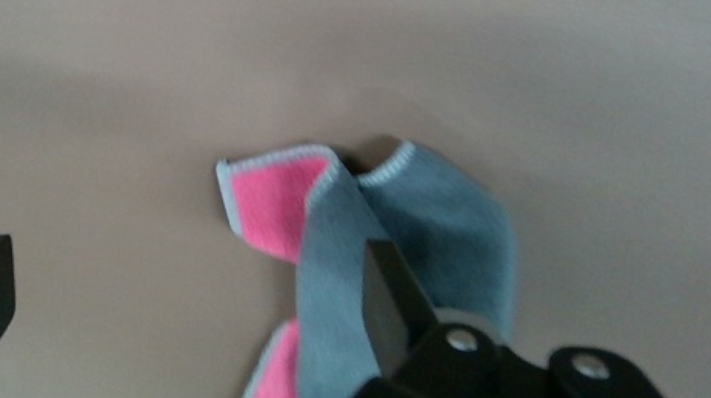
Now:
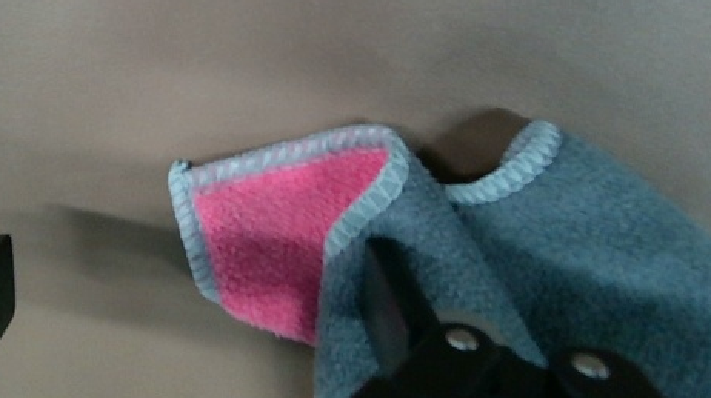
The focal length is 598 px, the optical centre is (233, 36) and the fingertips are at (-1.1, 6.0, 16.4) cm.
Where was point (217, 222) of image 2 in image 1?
[242, 193]
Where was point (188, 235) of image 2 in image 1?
[227, 200]
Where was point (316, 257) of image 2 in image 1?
[293, 211]
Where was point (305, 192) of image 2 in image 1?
[288, 179]
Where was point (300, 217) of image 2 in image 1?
[286, 193]
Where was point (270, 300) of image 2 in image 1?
[269, 236]
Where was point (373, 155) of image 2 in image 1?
[321, 160]
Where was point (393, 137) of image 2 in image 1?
[330, 151]
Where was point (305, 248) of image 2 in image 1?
[288, 206]
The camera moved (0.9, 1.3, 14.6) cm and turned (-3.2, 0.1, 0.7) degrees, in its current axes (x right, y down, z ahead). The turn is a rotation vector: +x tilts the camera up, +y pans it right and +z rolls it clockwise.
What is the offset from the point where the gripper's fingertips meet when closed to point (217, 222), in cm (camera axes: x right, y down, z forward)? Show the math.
Same point in image 1: (242, 193)
Lens distortion: small
Corrected for the turn = (242, 193) rotated by (3.2, -0.1, -0.7) degrees = (243, 158)
Shift in y = 158 - 222 = -64 px
Pixels from centre = 158 - 36 = 122 px
Depth = (focal length × move down - pixels from centre × move ahead) / shift = (598 × 1.3 - 122 × 14.6) / (-64) = (777.4 - 1781.2) / (-64) = -1003.8 / (-64) = 15.7 cm
Right of the camera = (x - centre x) × depth / focal length = (217 - 233) × 15.7 / 598 = -0.4 cm
Down from the camera = (y - centre y) × depth / focal length = (222 - 36) × 15.7 / 598 = 4.9 cm
Offset = (right, down, depth) - fingertips = (-0.4, 4.9, 15.7) - (-1.1, 6.0, 16.4) = (0.7, -1.1, -0.7) cm
Would the fingertips close on that exact spot? maybe
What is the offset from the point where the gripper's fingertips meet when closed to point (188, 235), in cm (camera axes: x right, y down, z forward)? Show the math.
Same point in image 1: (227, 200)
Lens distortion: small
Corrected for the turn = (227, 200) rotated by (3.2, -0.1, -0.7) degrees = (228, 165)
Shift in y = 165 - 235 = -70 px
Pixels from centre = 165 - 36 = 129 px
Depth = (focal length × move down - pixels from centre × move ahead) / shift = (598 × 1.3 - 129 × 14.6) / (-70) = (777.4 - 1883.4) / (-70) = -1106 / (-70) = 15.8 cm
Right of the camera = (x - centre x) × depth / focal length = (188 - 233) × 15.8 / 598 = -1.2 cm
Down from the camera = (y - centre y) × depth / focal length = (235 - 36) × 15.8 / 598 = 5.3 cm
Offset = (right, down, depth) - fingertips = (-1.2, 5.3, 15.8) - (-1.1, 6.0, 16.4) = (-0.1, -0.7, -0.6) cm
Would the fingertips close on that exact spot? yes
